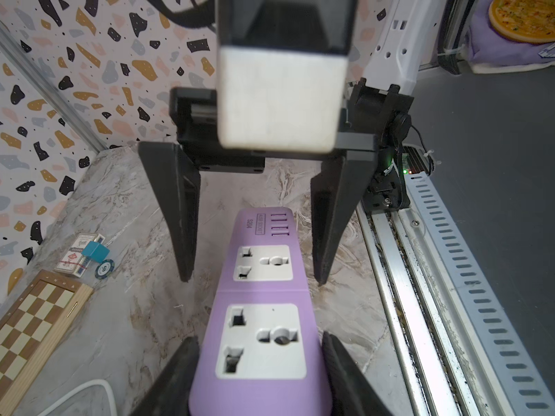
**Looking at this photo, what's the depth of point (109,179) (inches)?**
24.2 inches

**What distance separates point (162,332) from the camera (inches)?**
13.5 inches

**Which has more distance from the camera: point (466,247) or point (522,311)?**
point (466,247)

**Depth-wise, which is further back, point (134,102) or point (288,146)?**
point (134,102)

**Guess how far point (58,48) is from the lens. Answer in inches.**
21.8 inches

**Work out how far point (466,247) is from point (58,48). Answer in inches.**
37.0 inches

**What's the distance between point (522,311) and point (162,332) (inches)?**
18.8 inches

